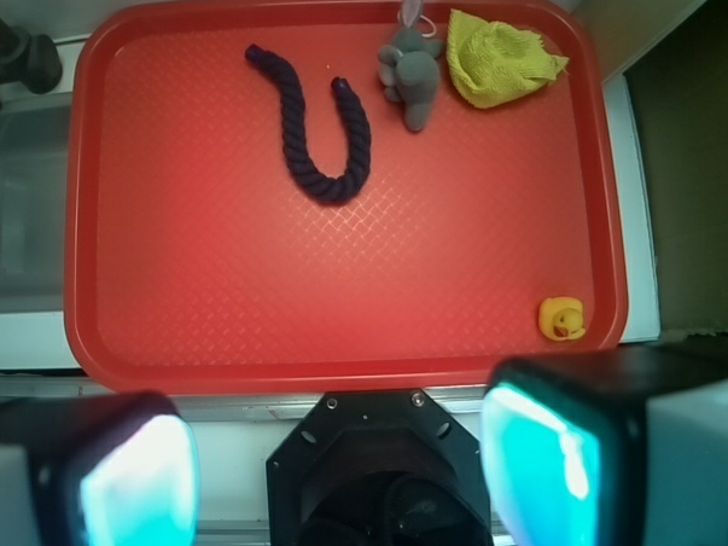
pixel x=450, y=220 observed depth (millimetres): 324
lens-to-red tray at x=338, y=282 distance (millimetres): 313
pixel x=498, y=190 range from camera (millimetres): 329
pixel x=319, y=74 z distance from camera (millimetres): 327
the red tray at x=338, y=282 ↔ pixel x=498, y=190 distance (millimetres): 150
